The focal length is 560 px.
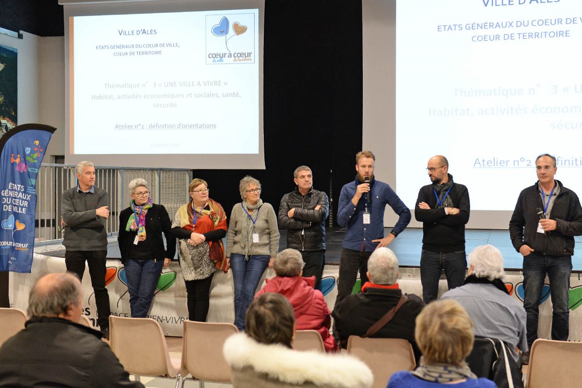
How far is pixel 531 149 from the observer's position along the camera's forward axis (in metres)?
6.14

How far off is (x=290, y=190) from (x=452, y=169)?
119 inches

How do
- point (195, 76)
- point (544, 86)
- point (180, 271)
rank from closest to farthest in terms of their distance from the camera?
point (180, 271) < point (544, 86) < point (195, 76)

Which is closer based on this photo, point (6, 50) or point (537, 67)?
point (537, 67)

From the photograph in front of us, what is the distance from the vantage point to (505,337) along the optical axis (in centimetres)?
255

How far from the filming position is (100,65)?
8.00m

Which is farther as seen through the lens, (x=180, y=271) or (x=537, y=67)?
(x=537, y=67)

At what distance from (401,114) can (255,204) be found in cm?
307

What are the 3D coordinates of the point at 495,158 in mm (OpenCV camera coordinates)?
(2294, -392, 6312)

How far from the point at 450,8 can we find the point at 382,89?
1218mm

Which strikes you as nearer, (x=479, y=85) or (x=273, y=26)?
(x=479, y=85)

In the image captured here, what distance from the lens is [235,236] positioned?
440 centimetres

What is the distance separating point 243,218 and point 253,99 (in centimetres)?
360

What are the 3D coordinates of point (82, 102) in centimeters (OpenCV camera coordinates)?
(-300, -132, 812)

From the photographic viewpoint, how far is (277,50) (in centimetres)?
854

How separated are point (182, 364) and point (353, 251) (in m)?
1.66

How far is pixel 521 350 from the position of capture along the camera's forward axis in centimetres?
274

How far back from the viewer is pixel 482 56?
6.36 meters

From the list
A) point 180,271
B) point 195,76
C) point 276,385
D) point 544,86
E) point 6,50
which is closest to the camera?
point 276,385

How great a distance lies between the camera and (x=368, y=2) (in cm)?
707

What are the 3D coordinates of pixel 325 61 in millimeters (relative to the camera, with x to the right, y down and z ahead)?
(511, -1970, 8391)

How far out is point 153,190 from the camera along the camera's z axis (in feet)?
27.5

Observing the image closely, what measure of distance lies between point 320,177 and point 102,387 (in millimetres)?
6932
